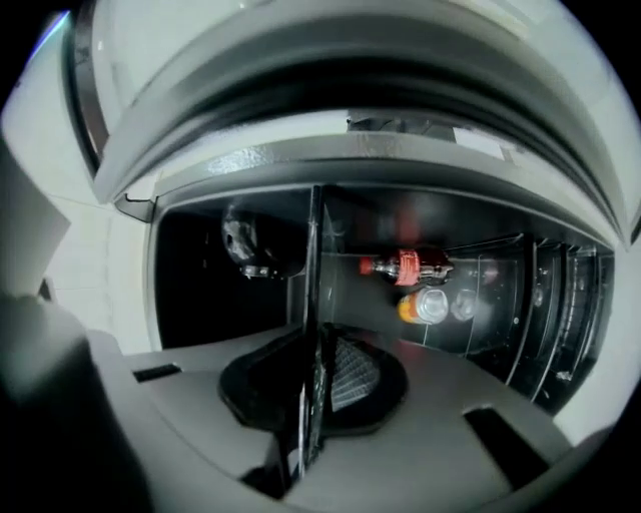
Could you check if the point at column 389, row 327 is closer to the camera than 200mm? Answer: no
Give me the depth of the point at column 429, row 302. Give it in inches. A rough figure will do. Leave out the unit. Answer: 8
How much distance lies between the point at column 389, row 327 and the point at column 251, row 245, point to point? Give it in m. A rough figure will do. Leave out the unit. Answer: 0.33
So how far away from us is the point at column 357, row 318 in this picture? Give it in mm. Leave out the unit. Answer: 319
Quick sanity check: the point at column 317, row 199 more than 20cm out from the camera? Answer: no
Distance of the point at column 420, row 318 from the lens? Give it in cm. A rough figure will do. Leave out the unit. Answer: 22
